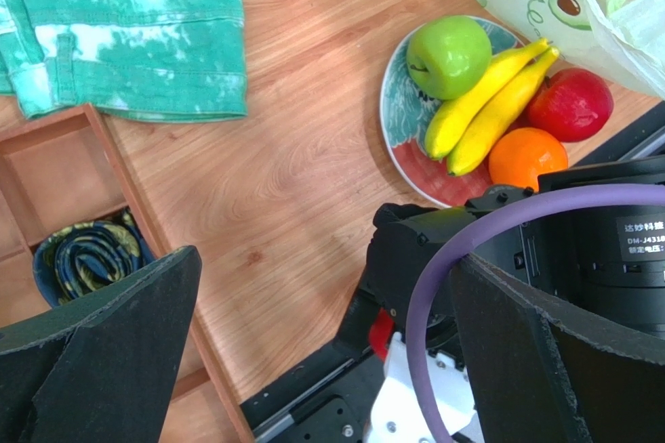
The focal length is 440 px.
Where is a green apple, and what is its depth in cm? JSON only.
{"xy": [449, 54], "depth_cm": 41.4}
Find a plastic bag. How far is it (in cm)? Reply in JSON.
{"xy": [642, 15], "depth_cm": 36.8}
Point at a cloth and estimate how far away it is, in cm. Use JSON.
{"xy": [64, 30], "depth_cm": 36.6}
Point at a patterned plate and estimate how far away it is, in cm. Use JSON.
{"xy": [407, 108], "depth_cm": 47.4}
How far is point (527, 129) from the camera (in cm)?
44.9
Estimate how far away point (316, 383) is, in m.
0.456
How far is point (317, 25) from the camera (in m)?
0.464
